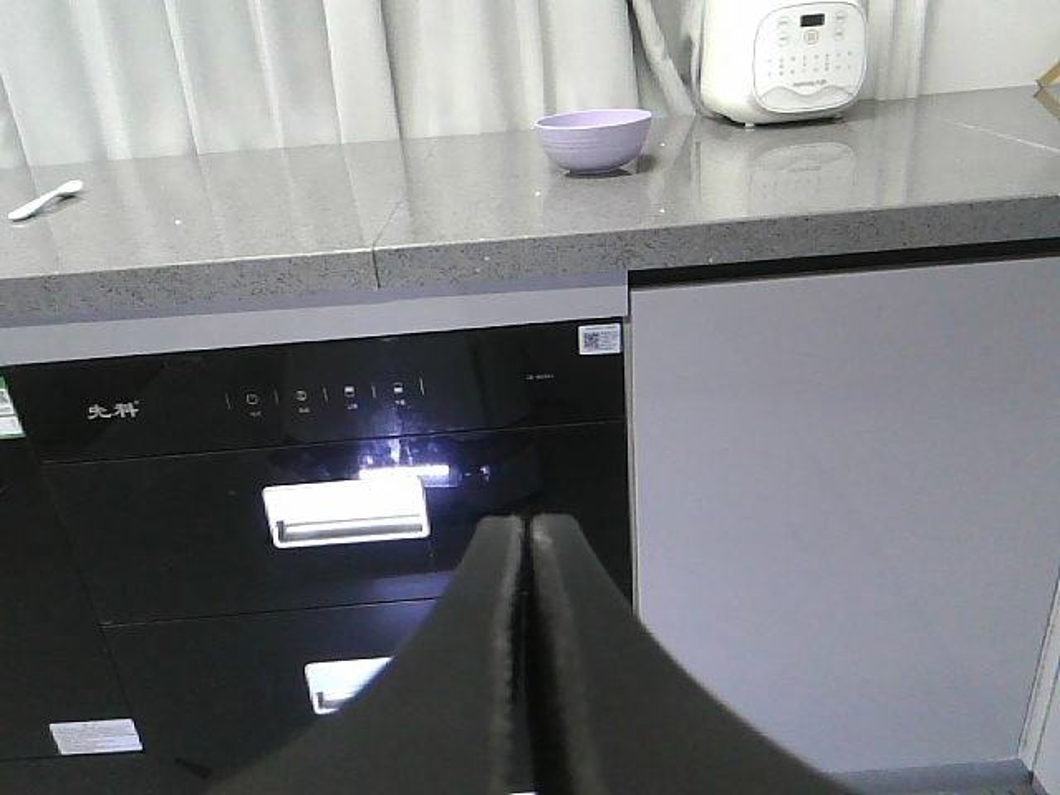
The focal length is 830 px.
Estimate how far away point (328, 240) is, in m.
0.774
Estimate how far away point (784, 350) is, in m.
0.795
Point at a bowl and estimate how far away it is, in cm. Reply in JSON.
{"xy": [587, 141], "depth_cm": 90.6}
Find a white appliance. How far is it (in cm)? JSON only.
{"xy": [779, 62], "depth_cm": 108.4}
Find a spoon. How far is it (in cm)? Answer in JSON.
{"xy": [27, 211], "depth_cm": 97.9}
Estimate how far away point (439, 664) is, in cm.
7.9
